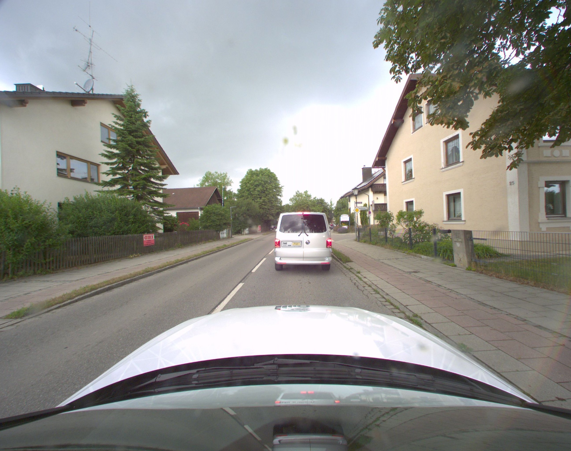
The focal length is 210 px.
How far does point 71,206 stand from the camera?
10.1 metres

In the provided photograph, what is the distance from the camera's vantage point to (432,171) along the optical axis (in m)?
12.2

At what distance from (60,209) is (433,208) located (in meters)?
19.1

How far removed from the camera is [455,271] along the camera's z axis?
5943 millimetres

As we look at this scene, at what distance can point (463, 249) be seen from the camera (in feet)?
20.4

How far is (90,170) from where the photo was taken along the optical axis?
43.8 feet

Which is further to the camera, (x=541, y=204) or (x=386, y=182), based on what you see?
(x=386, y=182)

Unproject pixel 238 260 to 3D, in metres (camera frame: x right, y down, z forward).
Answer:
(-2.26, 1.58, 9.44)

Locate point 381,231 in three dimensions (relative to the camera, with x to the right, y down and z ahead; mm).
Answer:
(6299, 476, 14669)

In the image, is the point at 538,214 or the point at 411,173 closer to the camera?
the point at 538,214

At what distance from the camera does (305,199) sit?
7703cm

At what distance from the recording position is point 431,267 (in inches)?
266

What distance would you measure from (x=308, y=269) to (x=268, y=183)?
4251 centimetres

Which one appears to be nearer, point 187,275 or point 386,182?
point 187,275

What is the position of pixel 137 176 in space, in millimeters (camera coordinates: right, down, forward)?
(-9148, -2838, 12846)

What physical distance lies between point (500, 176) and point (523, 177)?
69 cm

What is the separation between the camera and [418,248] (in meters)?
8.90

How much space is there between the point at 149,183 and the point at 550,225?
19700mm

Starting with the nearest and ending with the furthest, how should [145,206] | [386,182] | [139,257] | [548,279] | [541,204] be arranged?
[548,279], [541,204], [139,257], [145,206], [386,182]

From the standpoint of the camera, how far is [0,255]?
5849mm

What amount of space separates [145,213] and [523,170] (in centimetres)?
1696

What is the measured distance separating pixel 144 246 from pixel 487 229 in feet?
52.9

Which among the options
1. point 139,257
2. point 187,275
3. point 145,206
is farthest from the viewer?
point 145,206
